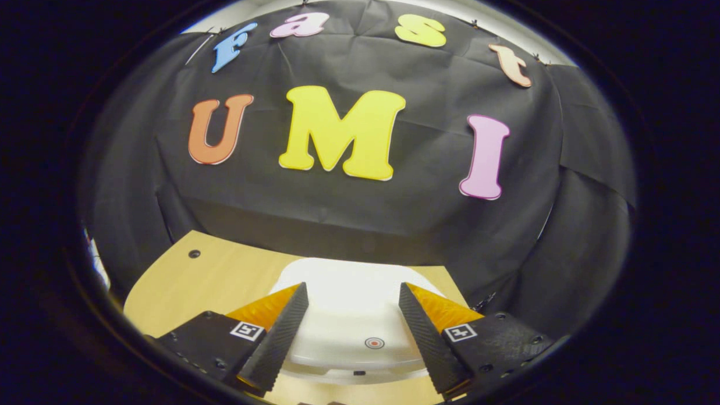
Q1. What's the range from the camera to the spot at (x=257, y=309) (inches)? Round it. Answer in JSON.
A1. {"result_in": 3}

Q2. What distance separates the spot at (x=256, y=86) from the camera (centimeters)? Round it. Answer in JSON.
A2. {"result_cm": 42}

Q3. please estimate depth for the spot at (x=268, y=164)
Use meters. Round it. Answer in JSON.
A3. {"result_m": 0.53}

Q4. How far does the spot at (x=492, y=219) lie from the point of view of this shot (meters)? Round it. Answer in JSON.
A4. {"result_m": 0.55}

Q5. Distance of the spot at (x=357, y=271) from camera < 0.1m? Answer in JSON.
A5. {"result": false}

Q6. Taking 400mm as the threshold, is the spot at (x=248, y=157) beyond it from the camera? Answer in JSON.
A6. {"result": true}

